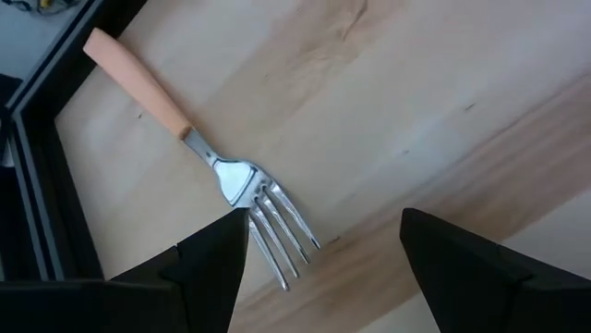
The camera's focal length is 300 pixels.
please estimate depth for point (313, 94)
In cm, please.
12.7 cm.
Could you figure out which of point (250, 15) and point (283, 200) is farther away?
Point (250, 15).
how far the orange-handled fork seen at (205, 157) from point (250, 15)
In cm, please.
7.4 cm.
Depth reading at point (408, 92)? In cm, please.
10.9 cm.
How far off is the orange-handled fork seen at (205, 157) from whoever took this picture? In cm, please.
14.6 cm.
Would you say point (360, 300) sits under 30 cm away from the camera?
Yes.
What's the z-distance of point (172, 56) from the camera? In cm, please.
17.0 cm.
